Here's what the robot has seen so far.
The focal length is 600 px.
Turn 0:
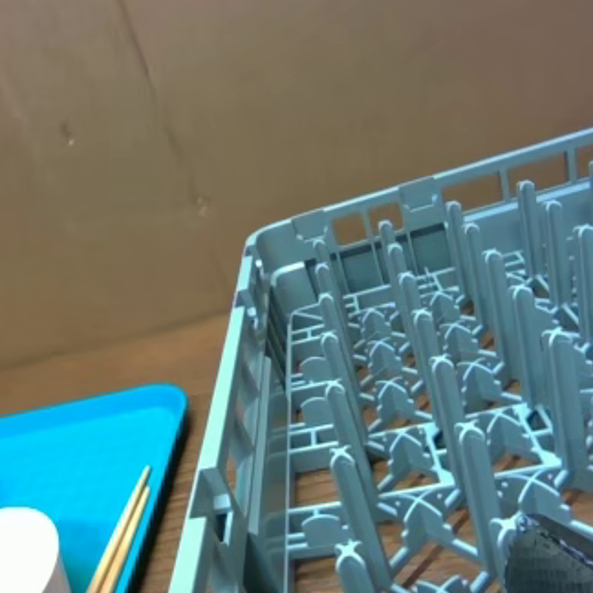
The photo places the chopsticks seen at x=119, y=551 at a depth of 0.37 meters.
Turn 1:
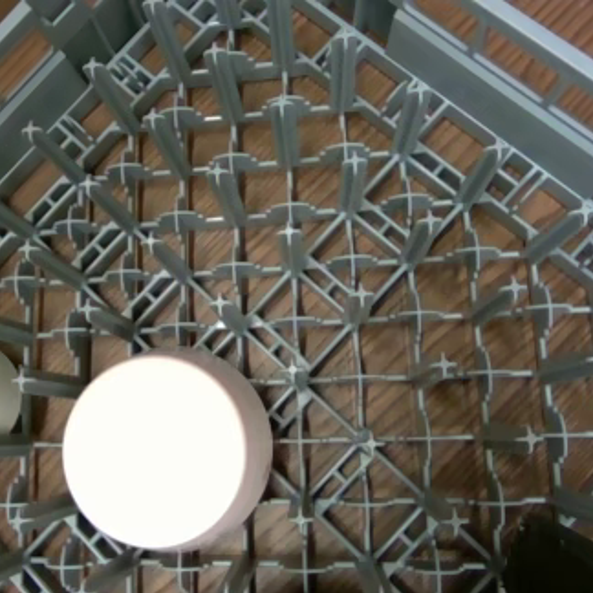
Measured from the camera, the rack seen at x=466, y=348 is 0.37 meters away.
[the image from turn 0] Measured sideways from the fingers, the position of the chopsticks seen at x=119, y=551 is 0.06 meters left.
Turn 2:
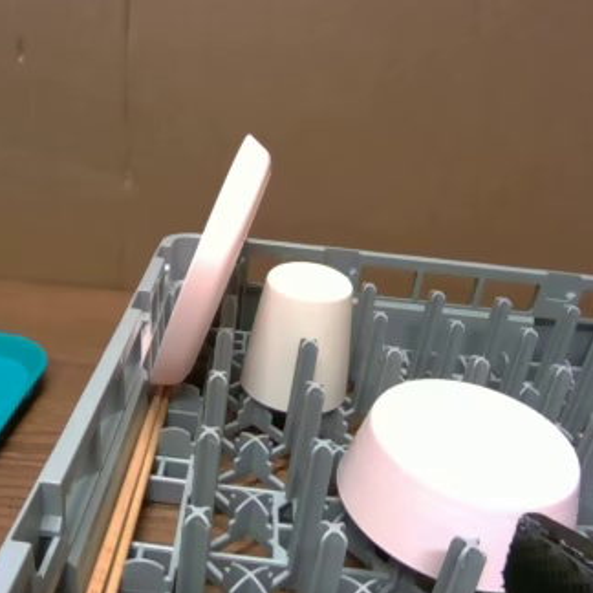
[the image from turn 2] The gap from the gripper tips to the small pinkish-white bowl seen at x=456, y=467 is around 0.20 meters.
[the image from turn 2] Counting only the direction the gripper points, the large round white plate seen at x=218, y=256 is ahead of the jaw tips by 0.24 meters.
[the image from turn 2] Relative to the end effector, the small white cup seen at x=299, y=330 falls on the right.
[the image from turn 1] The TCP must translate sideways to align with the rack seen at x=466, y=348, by 0.15 meters right.
